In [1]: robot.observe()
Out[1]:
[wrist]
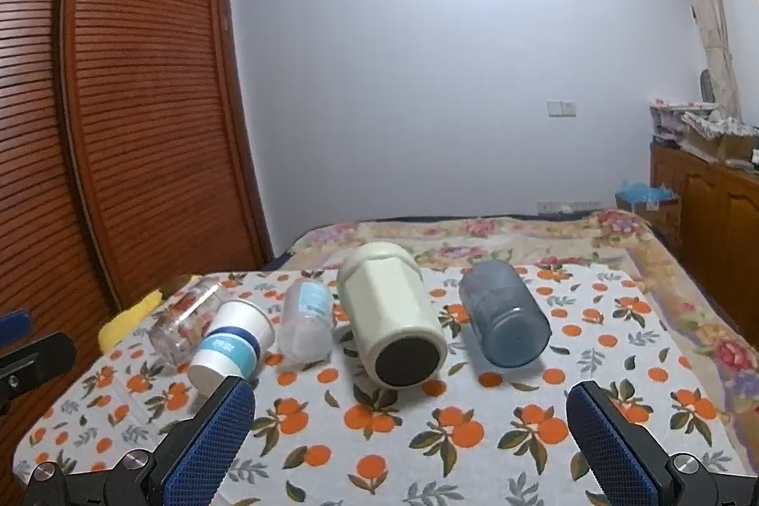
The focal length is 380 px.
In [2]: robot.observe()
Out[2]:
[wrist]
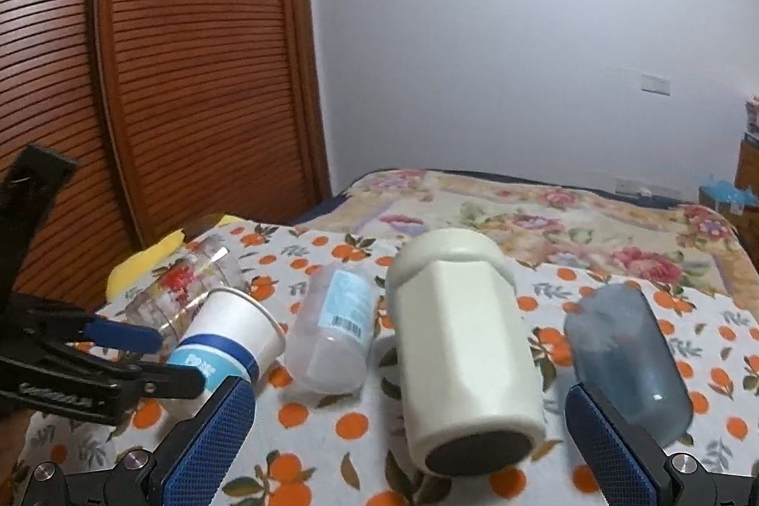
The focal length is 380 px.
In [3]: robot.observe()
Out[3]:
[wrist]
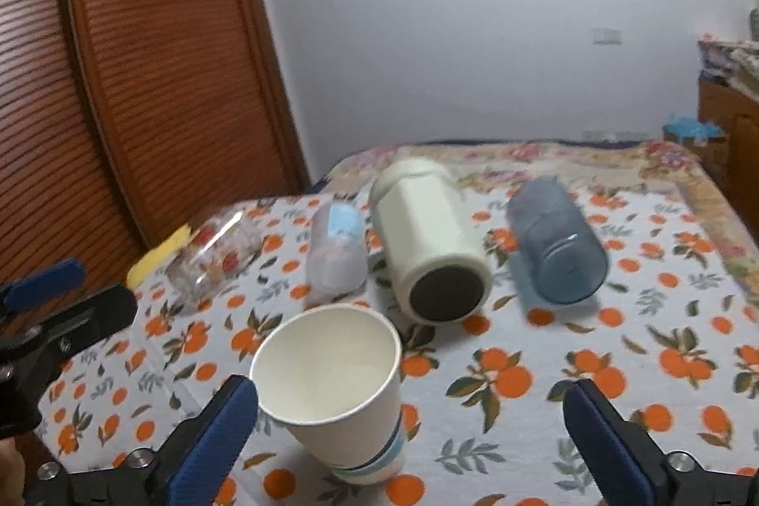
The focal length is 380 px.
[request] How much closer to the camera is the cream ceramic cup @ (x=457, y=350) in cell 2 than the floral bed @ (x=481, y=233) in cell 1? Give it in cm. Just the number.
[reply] 121.1
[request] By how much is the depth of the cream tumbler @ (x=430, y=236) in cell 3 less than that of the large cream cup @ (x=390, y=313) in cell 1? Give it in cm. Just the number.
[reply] 4.1
